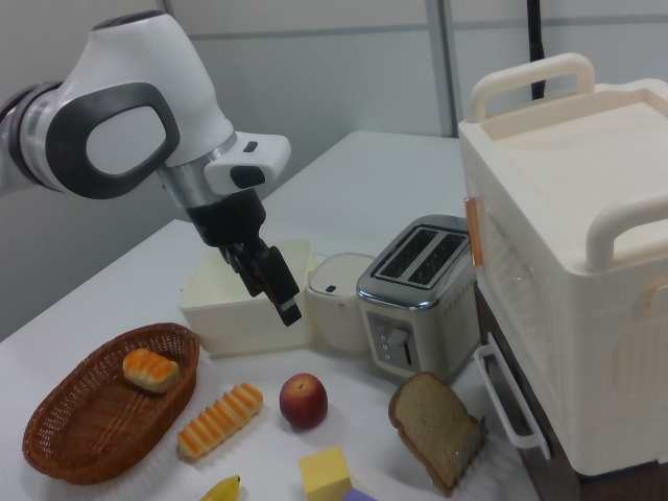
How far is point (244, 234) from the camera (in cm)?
65.2
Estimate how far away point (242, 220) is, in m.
0.646
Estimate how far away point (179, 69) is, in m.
0.564
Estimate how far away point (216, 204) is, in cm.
65.2
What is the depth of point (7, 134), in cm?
58.1
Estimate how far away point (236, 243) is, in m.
0.654
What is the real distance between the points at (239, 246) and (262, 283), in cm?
4.6
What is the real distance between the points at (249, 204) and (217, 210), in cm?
3.6
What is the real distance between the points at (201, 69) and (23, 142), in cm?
17.0
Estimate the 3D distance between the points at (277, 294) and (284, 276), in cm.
2.1
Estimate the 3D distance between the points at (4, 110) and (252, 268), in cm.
28.3
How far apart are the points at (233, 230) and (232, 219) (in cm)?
1.1
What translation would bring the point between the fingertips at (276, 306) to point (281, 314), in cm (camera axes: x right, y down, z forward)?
1.1, 0.4, -5.3
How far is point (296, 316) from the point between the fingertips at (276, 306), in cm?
5.8
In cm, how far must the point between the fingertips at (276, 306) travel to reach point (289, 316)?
5.9
